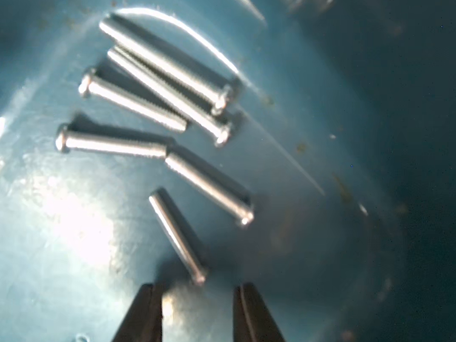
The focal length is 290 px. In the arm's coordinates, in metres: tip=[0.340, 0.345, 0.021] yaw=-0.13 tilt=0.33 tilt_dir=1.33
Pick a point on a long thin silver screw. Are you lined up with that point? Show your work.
Long thin silver screw: at (218, 96)
Going straight down, the gripper lands at: (209, 288)
Error right in the picture ≈ 0.003 m
Error up in the picture ≈ 0.063 m
Picture right, in the arm's axes = (cos(yaw), sin(yaw)) = (cos(-0.13), sin(-0.13)) = (0.992, -0.130)
Picture up, in the arm's axes = (-sin(yaw), cos(yaw)) = (0.130, 0.992)
Move = error right × picture right + error up × picture up = 0.003 × (0.992, -0.130) + 0.063 × (0.130, 0.992) = (0.011, 0.062) m
Goal = tip + move = (0.340, 0.345) + (0.011, 0.062) = (0.351, 0.407) m
Length of the move = √(0.011² + 0.062²) = 0.063 m
Lined up (within 0.02 m)? 0.063 ≥ 0.02, so no
